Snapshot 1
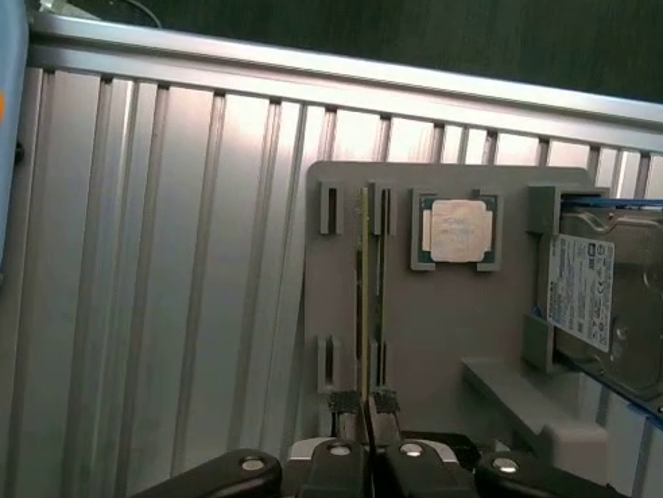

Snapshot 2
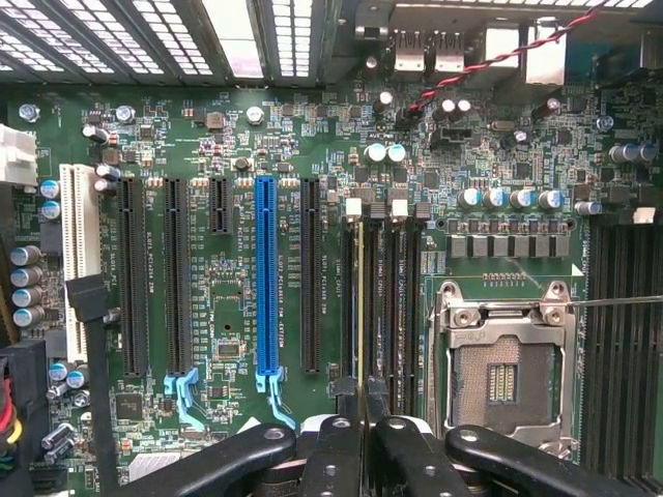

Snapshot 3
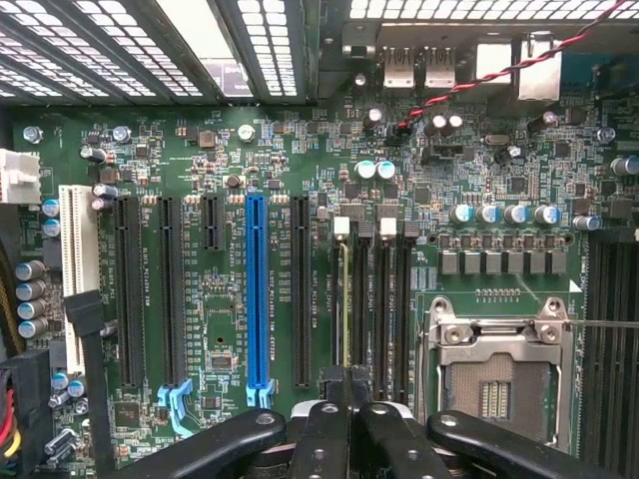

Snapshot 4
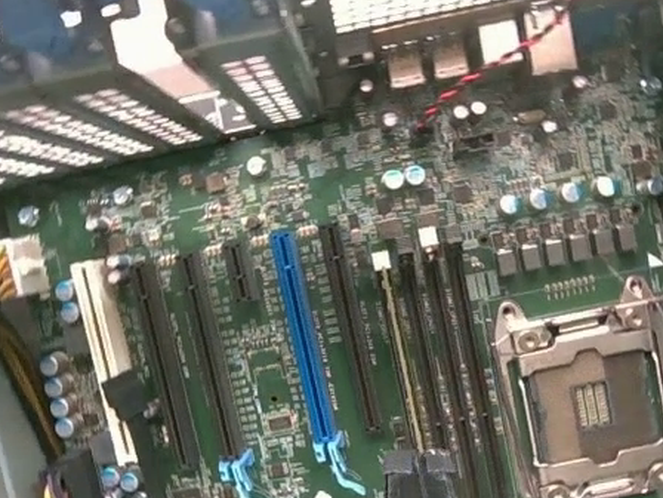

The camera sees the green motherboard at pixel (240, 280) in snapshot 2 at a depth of 19.3cm.
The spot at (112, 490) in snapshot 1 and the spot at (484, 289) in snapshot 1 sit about 31.2cm from each other.
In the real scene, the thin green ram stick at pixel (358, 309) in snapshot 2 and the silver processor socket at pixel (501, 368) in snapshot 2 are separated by 7.9cm, point to point.
